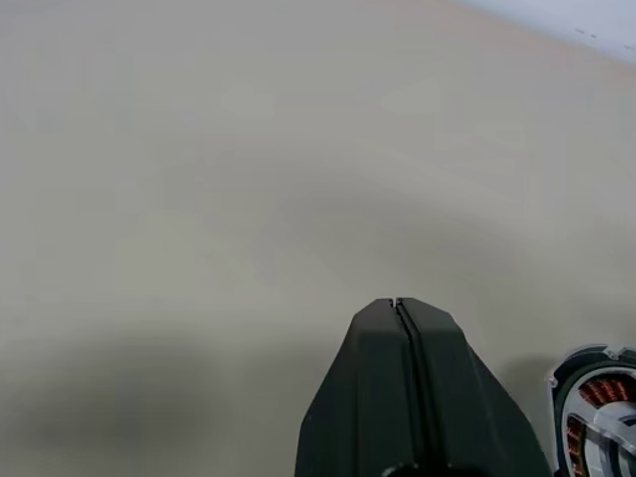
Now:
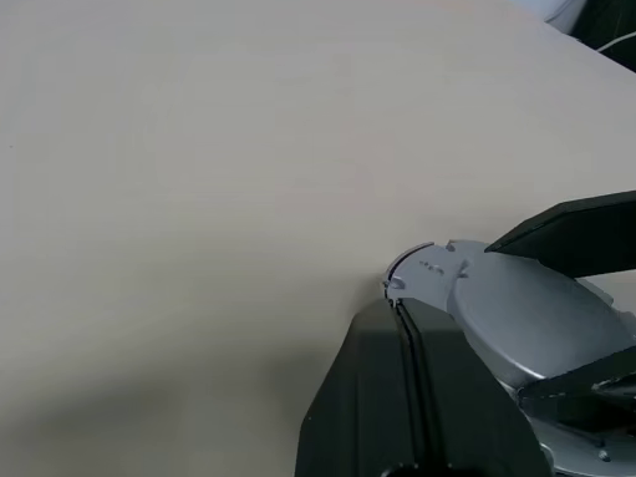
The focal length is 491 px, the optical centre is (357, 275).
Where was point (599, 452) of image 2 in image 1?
out of view
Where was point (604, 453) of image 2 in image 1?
out of view
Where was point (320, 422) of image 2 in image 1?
on the gripper
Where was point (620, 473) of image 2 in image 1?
out of view
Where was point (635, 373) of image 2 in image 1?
out of view
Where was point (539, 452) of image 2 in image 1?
on the gripper
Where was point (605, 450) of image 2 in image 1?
out of view
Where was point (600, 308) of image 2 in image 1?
out of view
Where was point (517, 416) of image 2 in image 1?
on the gripper
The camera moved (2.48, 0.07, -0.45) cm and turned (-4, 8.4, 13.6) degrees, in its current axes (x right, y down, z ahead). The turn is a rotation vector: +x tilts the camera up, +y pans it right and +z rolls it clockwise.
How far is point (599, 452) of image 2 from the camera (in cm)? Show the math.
Match in image 1: out of view, so can't triangulate
Depth: about 11.7 cm
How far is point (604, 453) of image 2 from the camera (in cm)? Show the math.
Match in image 1: out of view, so can't triangulate
Depth: about 11.8 cm
